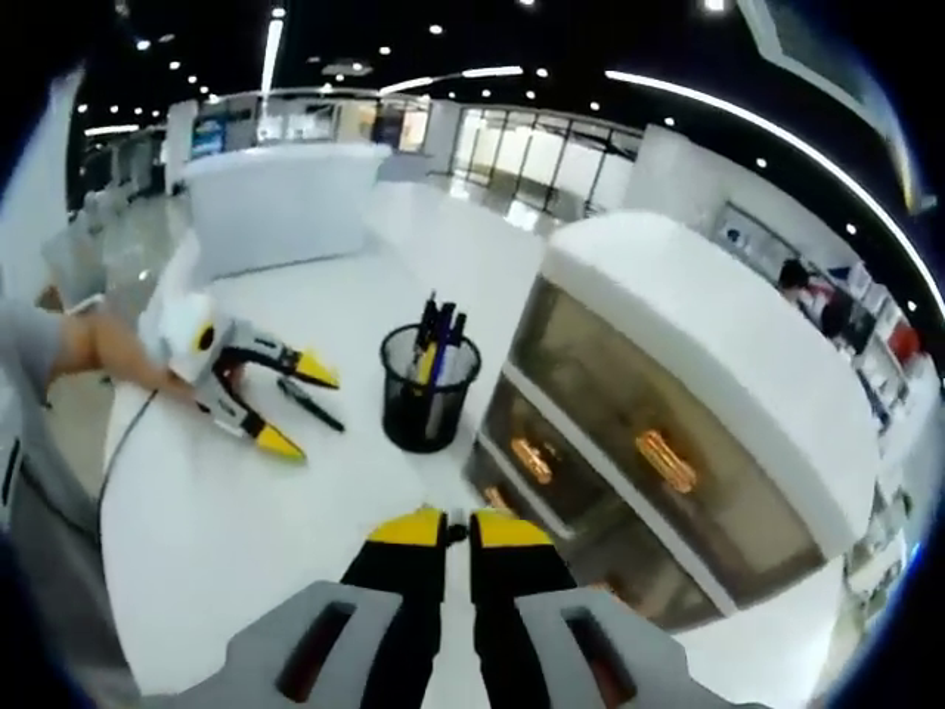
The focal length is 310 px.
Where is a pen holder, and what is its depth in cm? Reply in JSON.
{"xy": [421, 412], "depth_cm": 26.4}
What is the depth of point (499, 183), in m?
5.13
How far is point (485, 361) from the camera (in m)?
0.43
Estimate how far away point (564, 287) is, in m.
0.15
